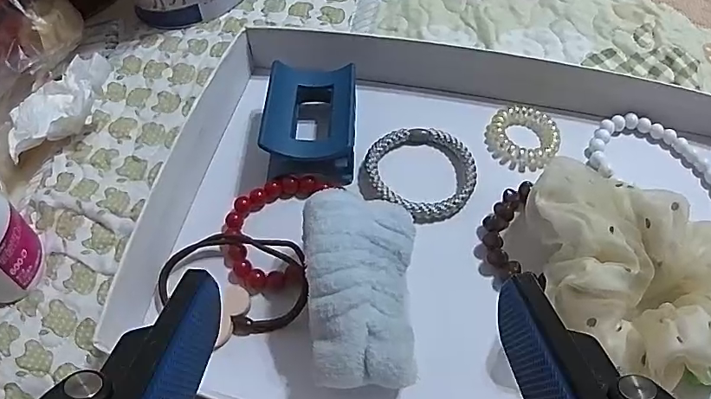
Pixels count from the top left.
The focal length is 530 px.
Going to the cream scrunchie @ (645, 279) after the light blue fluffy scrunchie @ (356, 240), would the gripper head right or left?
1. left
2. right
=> 2.
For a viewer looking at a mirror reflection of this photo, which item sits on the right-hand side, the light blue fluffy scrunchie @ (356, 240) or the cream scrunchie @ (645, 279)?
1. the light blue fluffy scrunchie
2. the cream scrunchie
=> 1.
